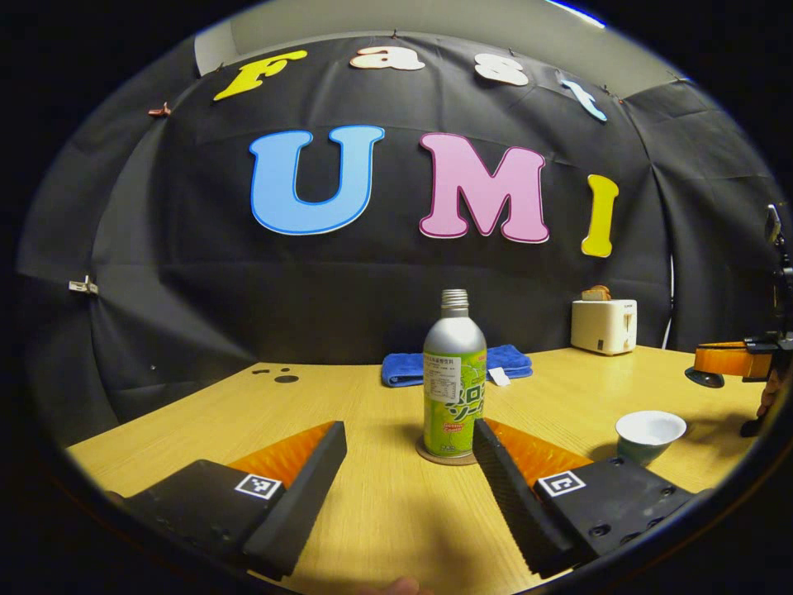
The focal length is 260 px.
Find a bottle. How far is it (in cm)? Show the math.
Position in the image: (453, 345)
Opposite edges: (424, 373), (486, 373)
Size in pixels = 486 − 424 = 62 px
Actual size ≈ 5.9 cm
Depth = focal length × actual size ÷ size in pixels = 260 × 5.9 ÷ 62 = 24.7 cm
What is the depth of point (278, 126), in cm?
46.4
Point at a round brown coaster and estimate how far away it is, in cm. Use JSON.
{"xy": [458, 461], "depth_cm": 22.3}
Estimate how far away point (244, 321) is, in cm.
54.8
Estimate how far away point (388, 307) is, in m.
0.598
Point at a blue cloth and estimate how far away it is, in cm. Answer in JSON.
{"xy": [402, 364], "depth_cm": 54.8}
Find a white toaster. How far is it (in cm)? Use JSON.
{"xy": [604, 319], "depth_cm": 56.7}
